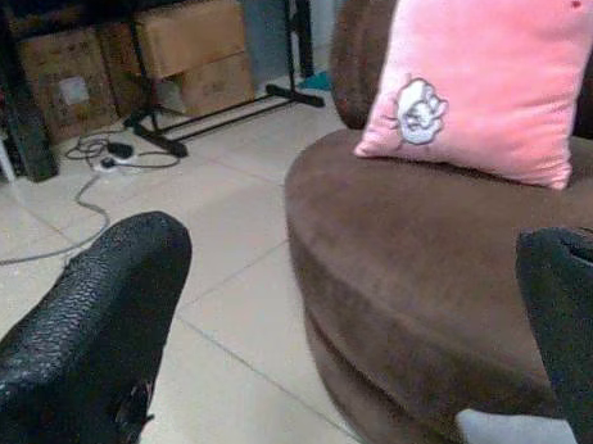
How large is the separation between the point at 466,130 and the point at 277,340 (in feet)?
1.865

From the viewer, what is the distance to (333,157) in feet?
2.612

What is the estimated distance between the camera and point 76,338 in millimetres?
63

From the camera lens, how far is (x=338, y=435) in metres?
0.831

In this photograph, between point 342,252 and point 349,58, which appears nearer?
point 342,252

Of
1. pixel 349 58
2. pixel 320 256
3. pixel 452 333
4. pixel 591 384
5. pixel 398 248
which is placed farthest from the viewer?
pixel 349 58

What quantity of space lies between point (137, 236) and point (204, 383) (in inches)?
36.29

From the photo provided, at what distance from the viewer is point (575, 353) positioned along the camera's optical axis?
0.082 m

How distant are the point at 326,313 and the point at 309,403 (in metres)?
0.262

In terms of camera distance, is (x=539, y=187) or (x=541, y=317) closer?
(x=541, y=317)

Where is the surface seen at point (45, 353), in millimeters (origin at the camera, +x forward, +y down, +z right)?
(61, 15, -29)

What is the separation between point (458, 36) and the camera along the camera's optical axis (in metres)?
0.624

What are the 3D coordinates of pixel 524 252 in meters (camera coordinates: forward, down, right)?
(0.099, 0.006, 0.044)

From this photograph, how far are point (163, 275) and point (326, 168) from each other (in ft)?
2.267

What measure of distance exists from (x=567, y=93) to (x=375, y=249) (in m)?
0.299

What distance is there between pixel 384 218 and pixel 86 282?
22.54 inches

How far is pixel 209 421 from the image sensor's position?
2.880 ft

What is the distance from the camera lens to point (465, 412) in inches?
19.24

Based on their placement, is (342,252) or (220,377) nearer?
(342,252)

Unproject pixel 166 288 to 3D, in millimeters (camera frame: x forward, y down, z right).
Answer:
(87, 11, -21)

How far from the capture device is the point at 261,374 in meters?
0.954

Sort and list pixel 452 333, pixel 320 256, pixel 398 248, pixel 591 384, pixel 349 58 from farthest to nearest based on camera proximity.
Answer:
pixel 349 58, pixel 320 256, pixel 398 248, pixel 452 333, pixel 591 384

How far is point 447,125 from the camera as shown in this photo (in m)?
0.647
